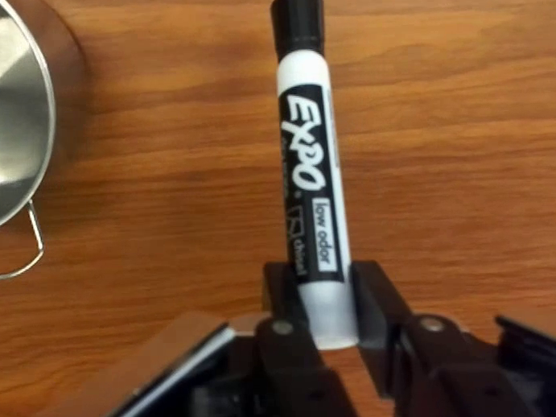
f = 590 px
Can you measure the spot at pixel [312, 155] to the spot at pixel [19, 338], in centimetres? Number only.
20
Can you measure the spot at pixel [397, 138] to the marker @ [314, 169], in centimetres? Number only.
12
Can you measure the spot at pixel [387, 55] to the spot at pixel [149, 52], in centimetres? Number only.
10
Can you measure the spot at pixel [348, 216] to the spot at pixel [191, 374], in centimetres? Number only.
19
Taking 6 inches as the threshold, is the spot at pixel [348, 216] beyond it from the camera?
yes
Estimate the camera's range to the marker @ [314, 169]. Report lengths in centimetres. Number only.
17
